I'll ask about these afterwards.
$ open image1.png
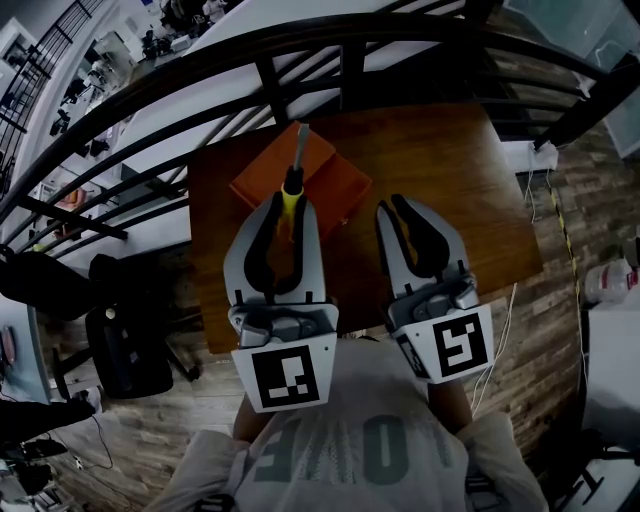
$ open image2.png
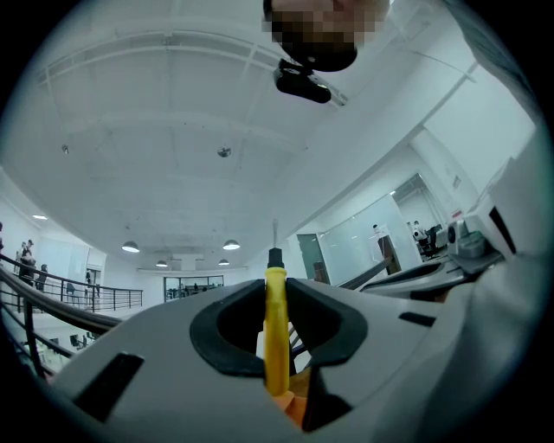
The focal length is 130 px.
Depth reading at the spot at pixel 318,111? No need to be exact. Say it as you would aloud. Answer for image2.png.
six feet
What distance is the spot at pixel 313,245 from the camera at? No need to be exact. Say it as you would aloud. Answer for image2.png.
thirteen feet
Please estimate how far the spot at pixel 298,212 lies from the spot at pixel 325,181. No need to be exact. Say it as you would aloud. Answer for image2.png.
three feet
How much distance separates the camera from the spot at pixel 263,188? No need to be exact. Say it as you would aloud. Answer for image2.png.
eleven feet
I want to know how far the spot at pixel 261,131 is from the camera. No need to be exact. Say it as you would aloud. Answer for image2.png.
seven feet
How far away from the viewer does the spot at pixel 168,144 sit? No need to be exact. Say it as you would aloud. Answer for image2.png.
six feet
